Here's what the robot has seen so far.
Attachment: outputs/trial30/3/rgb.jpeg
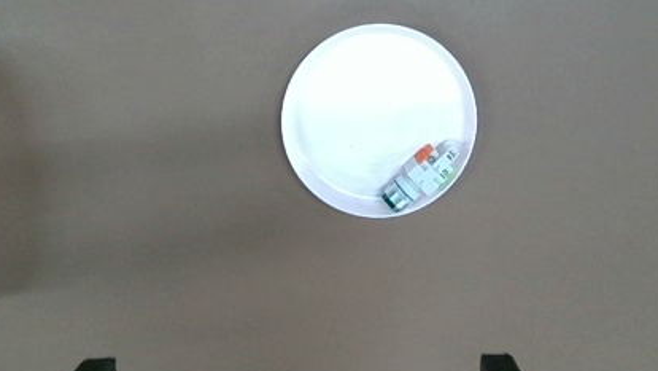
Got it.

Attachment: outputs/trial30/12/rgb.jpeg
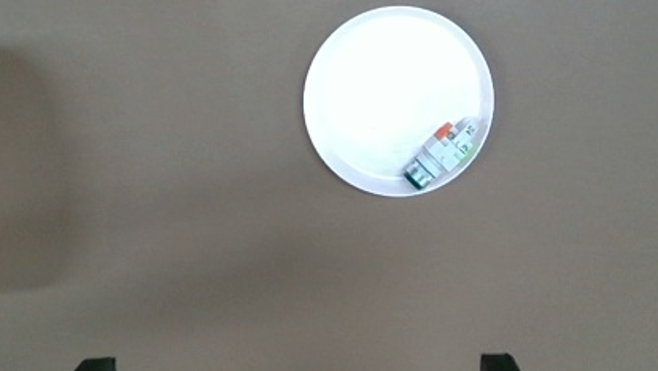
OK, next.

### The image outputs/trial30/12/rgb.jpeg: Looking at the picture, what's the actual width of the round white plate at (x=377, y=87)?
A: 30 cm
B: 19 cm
B

